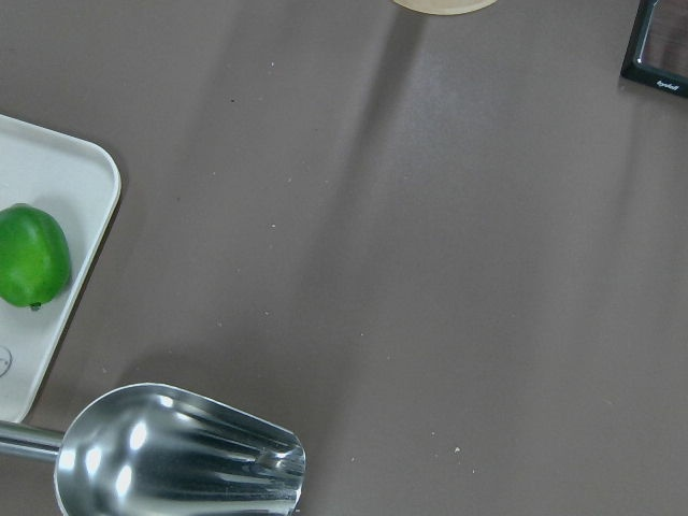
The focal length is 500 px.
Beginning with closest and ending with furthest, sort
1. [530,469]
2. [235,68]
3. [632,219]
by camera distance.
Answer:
1. [530,469]
2. [632,219]
3. [235,68]

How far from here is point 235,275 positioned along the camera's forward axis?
1.181ft

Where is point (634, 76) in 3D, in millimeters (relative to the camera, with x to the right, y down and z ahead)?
(223, -139, 382)

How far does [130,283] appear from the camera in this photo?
36.0 cm

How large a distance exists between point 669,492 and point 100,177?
0.46 metres

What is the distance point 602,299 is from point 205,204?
0.973ft

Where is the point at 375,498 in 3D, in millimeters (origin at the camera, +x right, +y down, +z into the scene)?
(20, 162, 332)

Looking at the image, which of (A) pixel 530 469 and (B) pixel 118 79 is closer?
(A) pixel 530 469

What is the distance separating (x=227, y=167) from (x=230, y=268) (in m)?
0.08

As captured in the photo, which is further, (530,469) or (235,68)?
(235,68)

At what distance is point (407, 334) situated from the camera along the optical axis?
35.2 cm

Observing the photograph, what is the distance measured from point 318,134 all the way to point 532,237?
177mm

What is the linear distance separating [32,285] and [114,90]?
0.16 metres

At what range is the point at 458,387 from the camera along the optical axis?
34.5cm

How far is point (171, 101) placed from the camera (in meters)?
0.39

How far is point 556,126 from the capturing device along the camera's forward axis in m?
0.38

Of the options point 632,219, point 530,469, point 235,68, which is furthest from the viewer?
point 235,68

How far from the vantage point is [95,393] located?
1.135 feet

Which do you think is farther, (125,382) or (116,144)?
(116,144)

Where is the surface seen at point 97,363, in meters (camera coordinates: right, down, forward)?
(-0.174, 0.076, 0.349)

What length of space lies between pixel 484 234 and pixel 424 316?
0.247 feet

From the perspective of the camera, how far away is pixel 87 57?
0.39m

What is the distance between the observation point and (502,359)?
0.35 m
